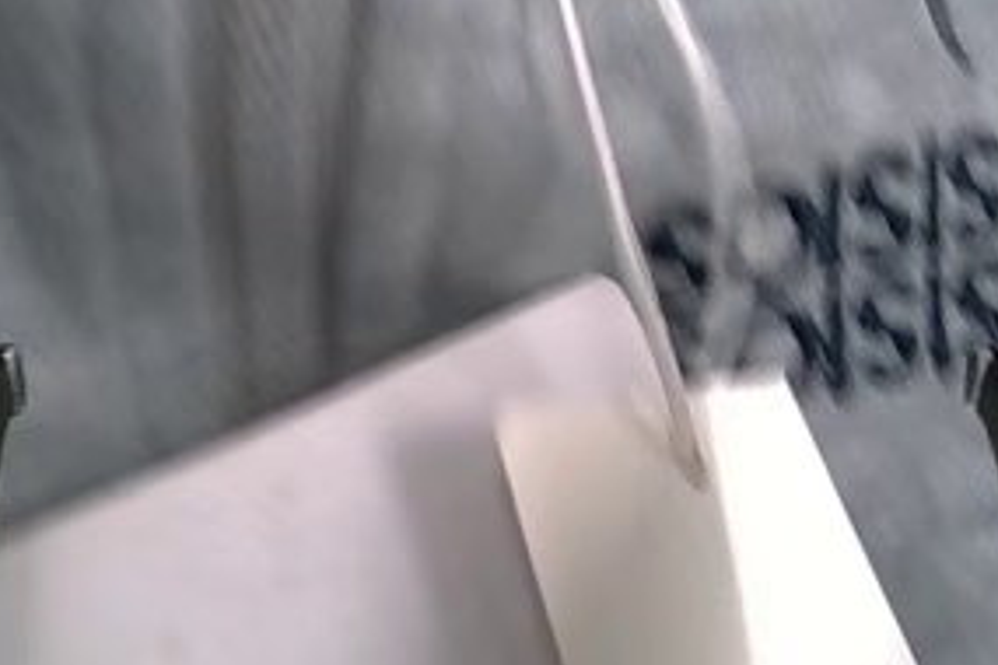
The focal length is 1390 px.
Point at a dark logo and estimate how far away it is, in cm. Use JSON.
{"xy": [870, 264], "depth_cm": 14.0}
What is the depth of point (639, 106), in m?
0.135
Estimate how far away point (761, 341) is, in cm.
13.3
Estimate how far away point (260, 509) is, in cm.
10.7
